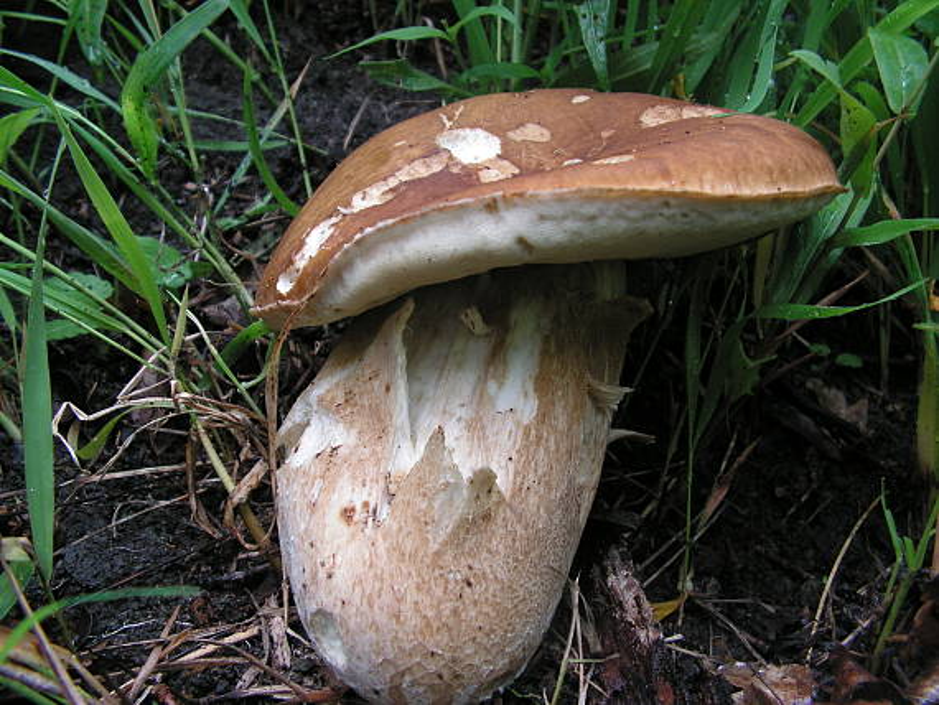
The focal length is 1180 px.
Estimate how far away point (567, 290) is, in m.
0.298
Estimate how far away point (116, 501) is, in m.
0.327
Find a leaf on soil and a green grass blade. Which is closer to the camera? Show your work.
Leaf on soil: pixel (840, 404), depth ≈ 36.4 cm
Green grass blade: pixel (38, 424), depth ≈ 26.3 cm
Compare the depths: 26.3 < 36.4
Closer to the camera: green grass blade
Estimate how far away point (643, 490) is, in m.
0.349
